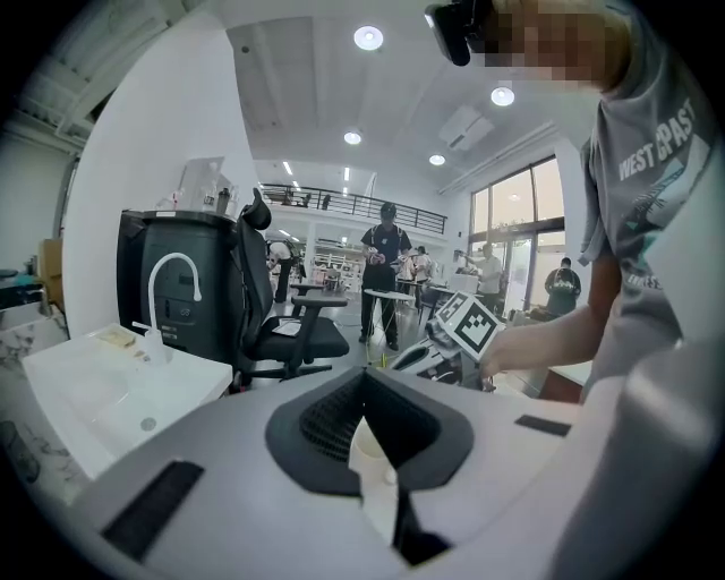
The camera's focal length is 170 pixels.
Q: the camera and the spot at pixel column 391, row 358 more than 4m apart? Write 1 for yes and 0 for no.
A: 0
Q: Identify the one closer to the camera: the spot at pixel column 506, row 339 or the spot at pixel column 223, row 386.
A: the spot at pixel column 506, row 339
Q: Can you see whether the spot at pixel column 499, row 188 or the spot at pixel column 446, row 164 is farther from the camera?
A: the spot at pixel column 446, row 164
